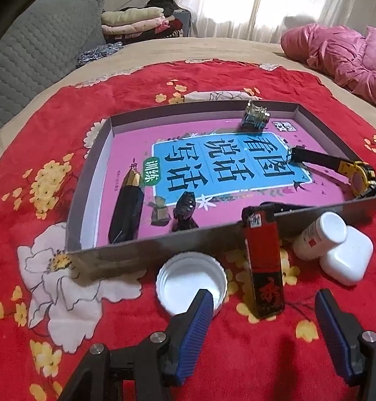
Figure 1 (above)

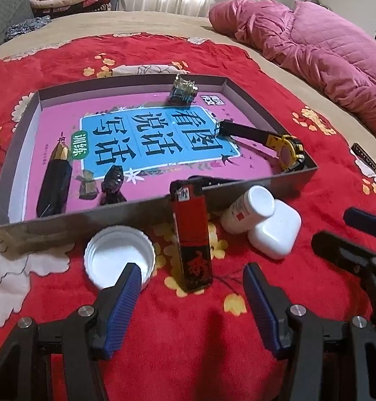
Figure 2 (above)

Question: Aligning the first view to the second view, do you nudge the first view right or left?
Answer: Left.

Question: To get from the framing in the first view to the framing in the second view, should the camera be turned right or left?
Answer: Right.

